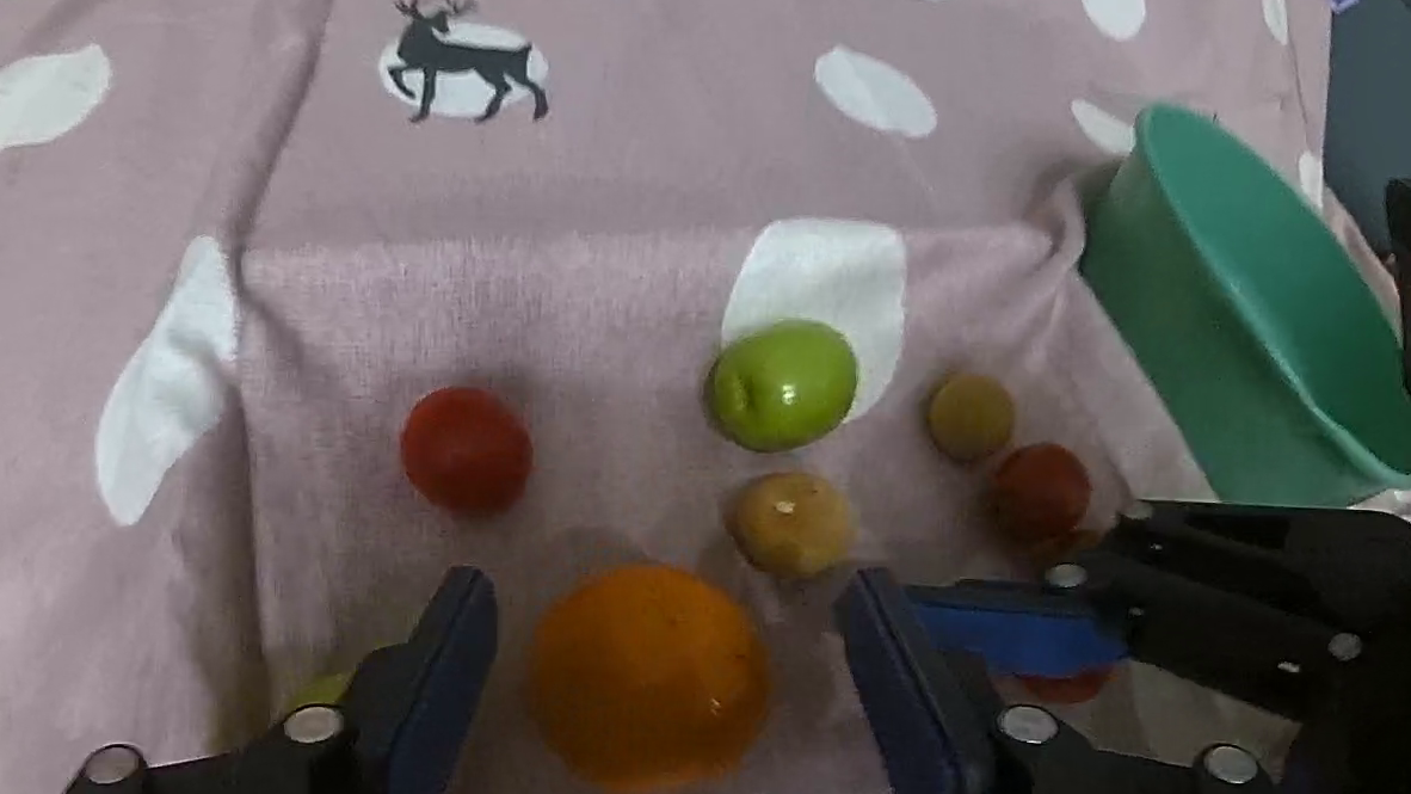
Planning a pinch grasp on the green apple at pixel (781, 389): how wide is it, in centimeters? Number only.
4.2
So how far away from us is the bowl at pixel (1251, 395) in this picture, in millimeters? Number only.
190
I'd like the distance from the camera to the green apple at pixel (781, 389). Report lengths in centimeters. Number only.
18.3
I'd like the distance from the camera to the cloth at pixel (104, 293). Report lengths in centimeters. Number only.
17.0
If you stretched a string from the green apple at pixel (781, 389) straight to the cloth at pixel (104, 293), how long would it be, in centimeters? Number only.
19.8
